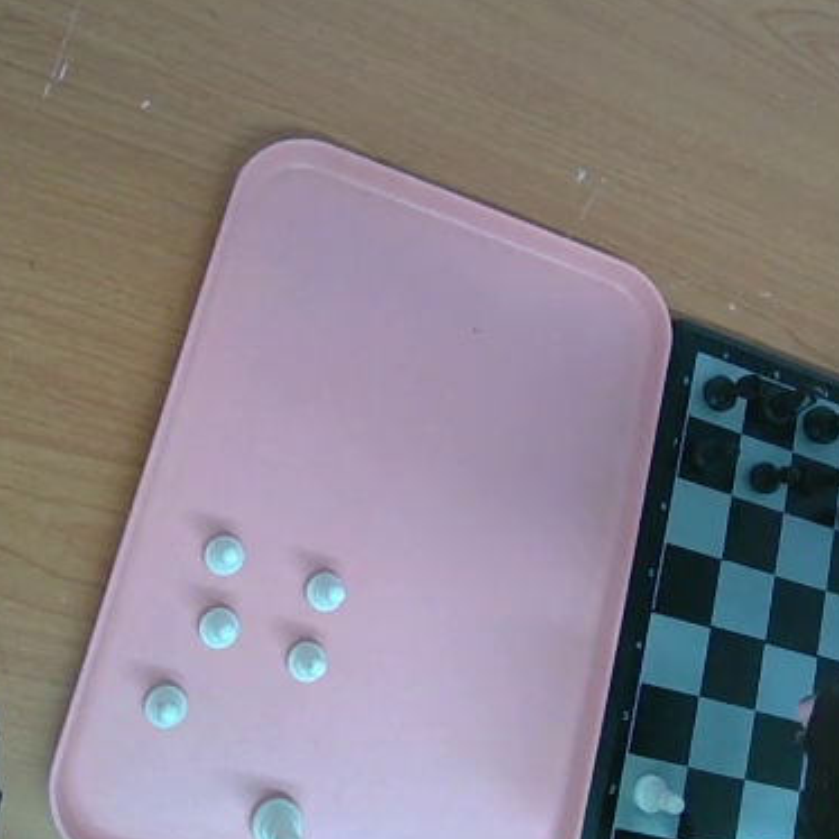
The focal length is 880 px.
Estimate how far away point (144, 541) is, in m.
0.347
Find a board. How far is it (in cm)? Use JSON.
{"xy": [759, 602], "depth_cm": 41.9}
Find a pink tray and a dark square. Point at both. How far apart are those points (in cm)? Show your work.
Pink tray: at (416, 393), depth ≈ 39.2 cm
Dark square: at (754, 528), depth ≈ 42.5 cm
Gap across the image ≈ 17.7 cm
Depth gap = 42.5 - 39.2 = 3.3 cm
Total distance = √(gap across the image² + depth gap²) = √(17.7² + 3.3²) = 18.0 cm
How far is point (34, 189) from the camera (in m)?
0.358
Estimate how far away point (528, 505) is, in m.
0.401
